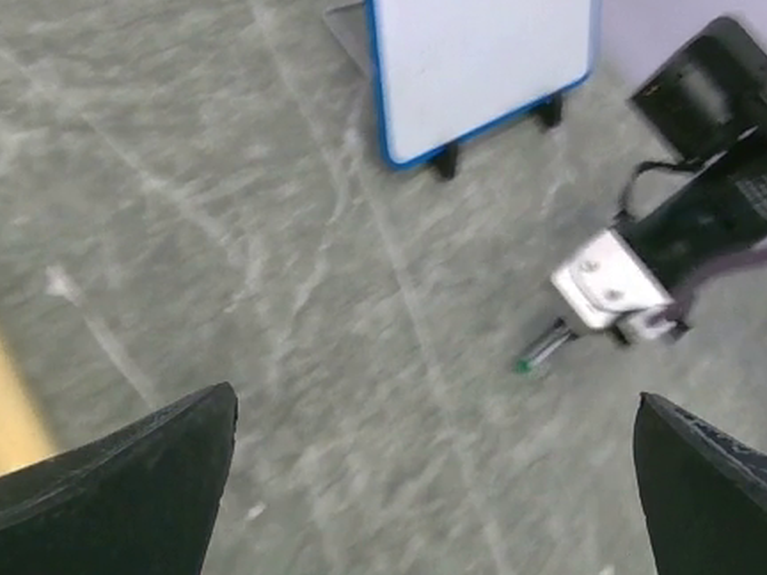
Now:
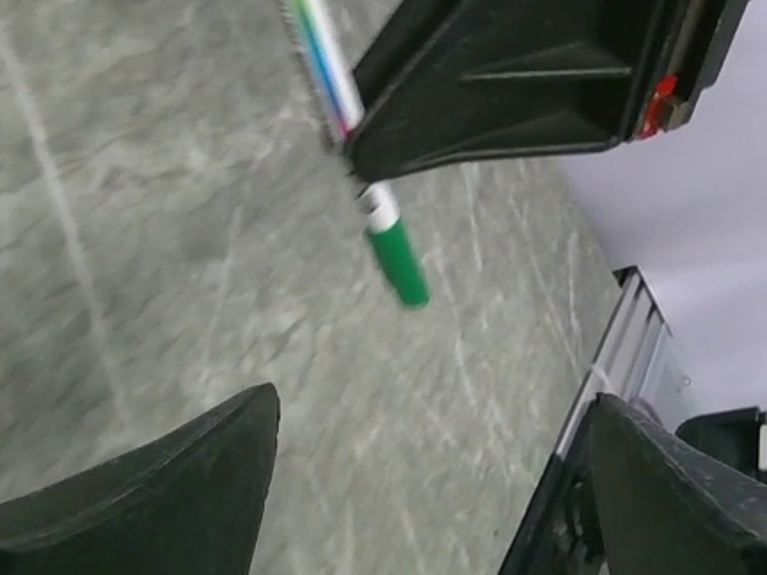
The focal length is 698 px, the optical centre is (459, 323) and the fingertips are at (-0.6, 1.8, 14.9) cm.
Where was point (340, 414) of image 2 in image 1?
[581, 436]
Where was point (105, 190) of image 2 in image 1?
[432, 295]
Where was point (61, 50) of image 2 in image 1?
[406, 220]
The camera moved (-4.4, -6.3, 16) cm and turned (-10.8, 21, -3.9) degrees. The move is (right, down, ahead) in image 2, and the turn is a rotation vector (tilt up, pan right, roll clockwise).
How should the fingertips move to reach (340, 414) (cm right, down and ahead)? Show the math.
In image 1: (581, 436)
Lens distortion: small
With the camera's turn undone = (581, 436) rotated by (10.8, -21, 3.9) degrees = (318, 301)
Shift in y = 301 - 414 = -113 px
Pixels from centre = 301 - 323 = -22 px
Depth = (focal length * move down - pixels from centre * move ahead) / shift = (698 * (-6.3) - (-22) * 16) / (-113) = (-4397.4 - (-352)) / (-113) = -4045.4 / (-113) = 35.8 cm
Right of the camera = (x - centre x) * depth / focal length = (340 - 459) * 35.8 / 698 = -6.1 cm
Down from the camera = (y - centre y) * depth / focal length = (414 - 323) * 35.8 / 698 = 4.7 cm
From the fingertips = (right, down, depth) - fingertips = (-6.1, 4.7, 35.8) - (-0.6, 1.8, 14.9) = (-5.5, 2.9, 20.9) cm
Between the fingers? no
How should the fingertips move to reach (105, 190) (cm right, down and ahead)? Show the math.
In image 1: (432, 295)
Lens distortion: small
With the camera's turn undone = (432, 295) rotated by (10.8, -21, 3.9) degrees = (162, 139)
Shift in x = 162 - 105 = 57 px
Pixels from centre = 162 - 459 = -297 px
Depth = (focal length * move right - pixels from centre * move ahead) / shift = (698 * (-4.4) - (-297) * 16) / 57 = (-3071.2 - (-4752)) / 57 = 1680.8 / 57 = 29.5 cm
Right of the camera ~ -15.1 cm
Down from the camera ~ -5.7 cm
From the fingertips = (right, down, depth) - fingertips = (-15.1, -5.7, 29.5) - (-0.6, 1.8, 14.9) = (-14.5, -7.5, 14.6) cm
Between the fingers? no
